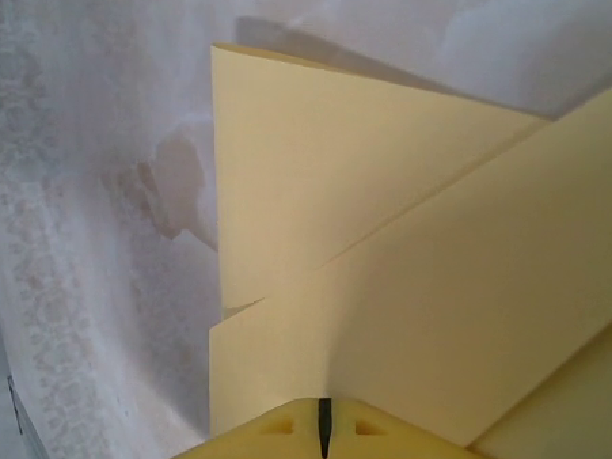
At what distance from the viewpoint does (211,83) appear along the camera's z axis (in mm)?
109

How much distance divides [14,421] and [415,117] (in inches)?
29.58

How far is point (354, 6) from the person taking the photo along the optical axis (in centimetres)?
7.3

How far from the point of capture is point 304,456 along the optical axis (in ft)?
0.231

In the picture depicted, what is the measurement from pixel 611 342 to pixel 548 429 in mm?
14

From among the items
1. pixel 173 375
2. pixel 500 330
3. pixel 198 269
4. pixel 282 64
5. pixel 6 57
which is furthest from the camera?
pixel 6 57

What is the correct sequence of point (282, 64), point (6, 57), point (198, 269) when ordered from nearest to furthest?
1. point (282, 64)
2. point (198, 269)
3. point (6, 57)

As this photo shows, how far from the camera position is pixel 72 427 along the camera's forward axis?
0.347 meters

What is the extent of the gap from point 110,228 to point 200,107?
0.088 m

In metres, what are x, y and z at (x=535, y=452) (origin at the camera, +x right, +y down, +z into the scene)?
(0.028, 0.027, 0.064)

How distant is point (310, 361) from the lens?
96 mm

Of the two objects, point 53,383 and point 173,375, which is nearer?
point 173,375

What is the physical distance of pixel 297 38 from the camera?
0.084m

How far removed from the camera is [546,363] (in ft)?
0.195

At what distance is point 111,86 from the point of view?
15.6cm

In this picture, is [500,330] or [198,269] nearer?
[500,330]

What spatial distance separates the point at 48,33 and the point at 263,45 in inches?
5.73

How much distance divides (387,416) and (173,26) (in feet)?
0.300

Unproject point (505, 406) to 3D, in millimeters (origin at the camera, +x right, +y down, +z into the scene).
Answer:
(25, 22, 65)

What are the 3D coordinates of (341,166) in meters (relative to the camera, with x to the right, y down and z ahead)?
(0.005, -0.009, 0.079)

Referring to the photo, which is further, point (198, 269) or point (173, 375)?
point (173, 375)

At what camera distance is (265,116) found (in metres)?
0.091

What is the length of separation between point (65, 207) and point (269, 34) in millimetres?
174
